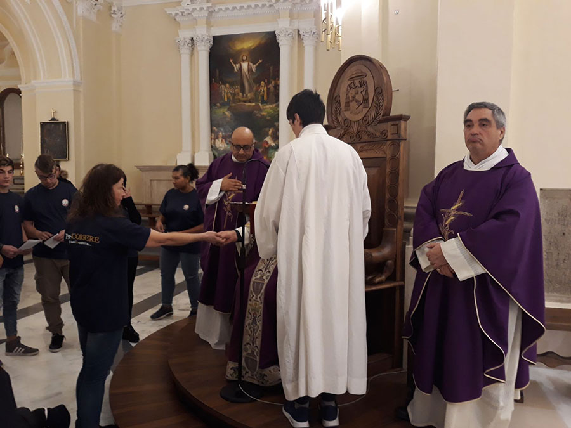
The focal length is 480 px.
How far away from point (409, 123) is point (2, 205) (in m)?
3.50

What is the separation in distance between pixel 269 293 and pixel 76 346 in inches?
103

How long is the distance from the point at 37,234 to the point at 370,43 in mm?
3349

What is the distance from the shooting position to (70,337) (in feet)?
16.0

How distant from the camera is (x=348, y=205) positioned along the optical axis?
262cm

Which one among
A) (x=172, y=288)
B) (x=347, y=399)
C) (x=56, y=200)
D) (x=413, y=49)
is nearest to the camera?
(x=347, y=399)

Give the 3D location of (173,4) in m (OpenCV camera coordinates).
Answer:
(-2.60, -4.87, 11.05)

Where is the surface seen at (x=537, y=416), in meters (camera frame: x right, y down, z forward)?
(1.60, 1.29, 3.03)

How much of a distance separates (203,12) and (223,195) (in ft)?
26.2

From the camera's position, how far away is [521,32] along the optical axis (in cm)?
324

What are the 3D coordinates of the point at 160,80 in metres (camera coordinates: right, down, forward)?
(-2.98, -3.16, 11.33)

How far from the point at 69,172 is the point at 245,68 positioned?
177 inches

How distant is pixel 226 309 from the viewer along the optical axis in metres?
3.81

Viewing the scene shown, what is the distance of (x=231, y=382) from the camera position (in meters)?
3.17

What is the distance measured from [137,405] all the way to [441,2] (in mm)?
3430

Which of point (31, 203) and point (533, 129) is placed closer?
point (533, 129)

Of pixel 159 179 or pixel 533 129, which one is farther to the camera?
pixel 159 179

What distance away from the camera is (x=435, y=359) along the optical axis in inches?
104

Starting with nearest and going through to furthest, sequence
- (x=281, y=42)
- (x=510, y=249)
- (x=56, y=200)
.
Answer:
(x=510, y=249), (x=56, y=200), (x=281, y=42)

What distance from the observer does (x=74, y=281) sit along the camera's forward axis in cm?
263

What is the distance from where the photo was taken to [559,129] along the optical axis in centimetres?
326

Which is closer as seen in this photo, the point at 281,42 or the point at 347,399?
the point at 347,399

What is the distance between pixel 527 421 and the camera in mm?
2973
